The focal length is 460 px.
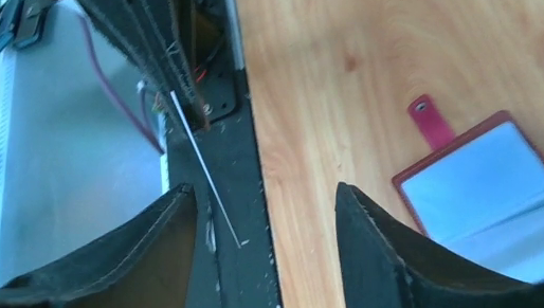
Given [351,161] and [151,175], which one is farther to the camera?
[151,175]

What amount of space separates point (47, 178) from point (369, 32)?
1.631ft

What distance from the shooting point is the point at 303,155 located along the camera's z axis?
0.436 meters

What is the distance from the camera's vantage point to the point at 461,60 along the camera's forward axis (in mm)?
377

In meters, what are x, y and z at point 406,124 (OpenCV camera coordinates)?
(0.115, -0.026, 0.389)

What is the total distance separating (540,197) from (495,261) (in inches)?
2.13

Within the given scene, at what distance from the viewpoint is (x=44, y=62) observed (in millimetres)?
737

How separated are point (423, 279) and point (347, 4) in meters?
0.421

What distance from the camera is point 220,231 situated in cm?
46.0

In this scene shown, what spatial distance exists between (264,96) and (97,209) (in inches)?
10.43

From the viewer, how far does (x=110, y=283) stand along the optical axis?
7.0 centimetres

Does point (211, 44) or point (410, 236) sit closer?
point (410, 236)

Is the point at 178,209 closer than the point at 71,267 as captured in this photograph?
No

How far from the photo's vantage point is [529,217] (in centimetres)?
31.5

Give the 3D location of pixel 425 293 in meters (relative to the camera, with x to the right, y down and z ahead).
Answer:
(0.021, 0.019, 0.062)

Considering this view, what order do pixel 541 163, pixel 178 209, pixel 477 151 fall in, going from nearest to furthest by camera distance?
1. pixel 178 209
2. pixel 541 163
3. pixel 477 151

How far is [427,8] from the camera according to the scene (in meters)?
0.405

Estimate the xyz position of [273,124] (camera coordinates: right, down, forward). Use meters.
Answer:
(0.002, -0.030, 0.463)

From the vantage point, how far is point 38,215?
25.14 inches

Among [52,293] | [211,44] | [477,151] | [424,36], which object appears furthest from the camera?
[211,44]

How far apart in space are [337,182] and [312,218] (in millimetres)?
39

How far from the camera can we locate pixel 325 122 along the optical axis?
432 millimetres

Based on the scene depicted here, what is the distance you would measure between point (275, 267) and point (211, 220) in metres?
0.086
